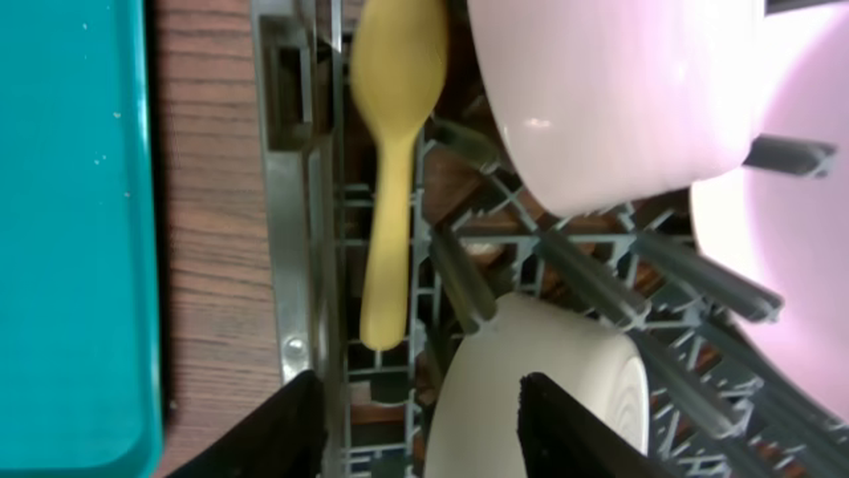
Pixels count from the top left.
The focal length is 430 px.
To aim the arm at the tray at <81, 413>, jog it 0.180 metres left and 0.107 metres down.
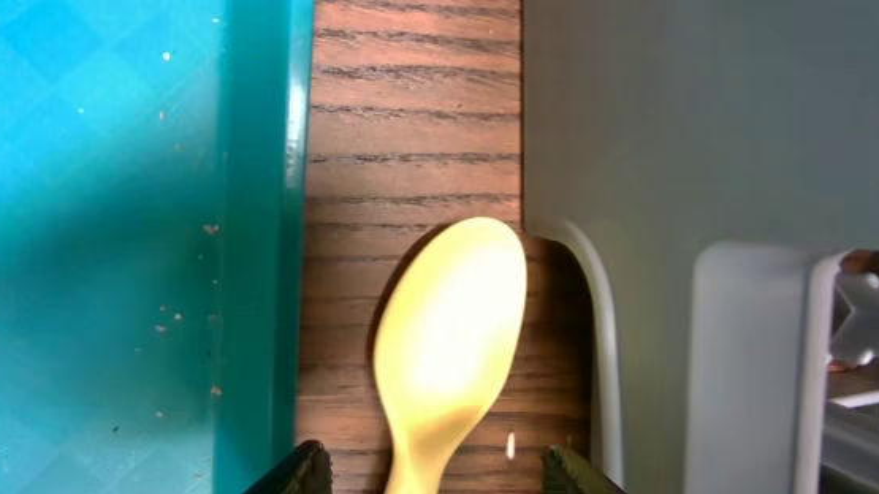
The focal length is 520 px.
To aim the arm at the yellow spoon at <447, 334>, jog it 0.003 metres right and 0.014 metres up.
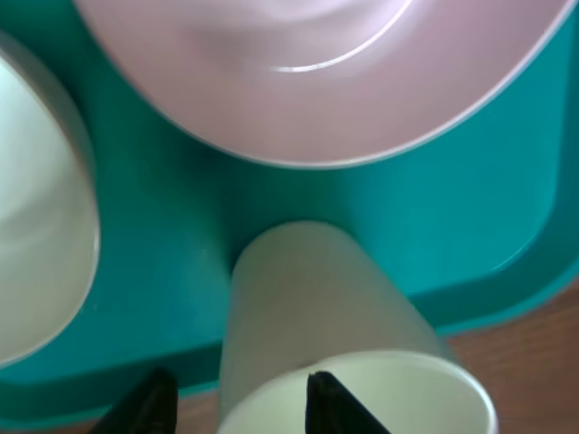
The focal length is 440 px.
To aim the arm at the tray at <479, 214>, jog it 0.098 metres right and 0.000 metres up.
